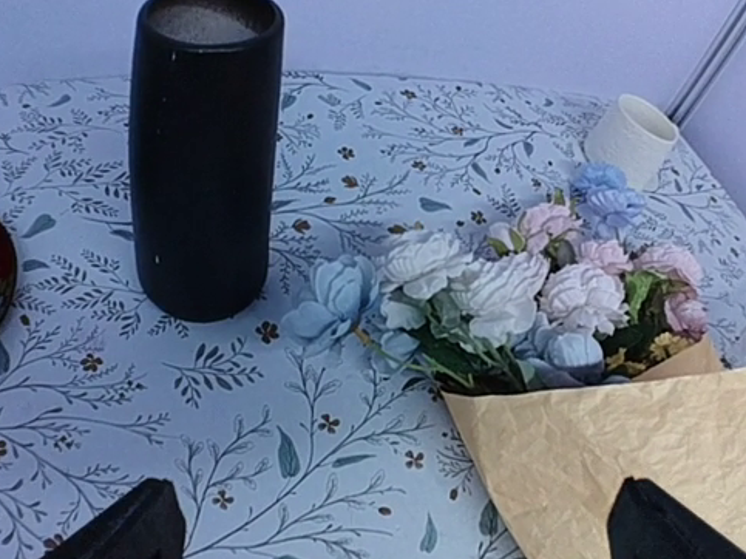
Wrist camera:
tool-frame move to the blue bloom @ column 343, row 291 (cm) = 2.9 to the left, 5.5 down, 18.5 forward
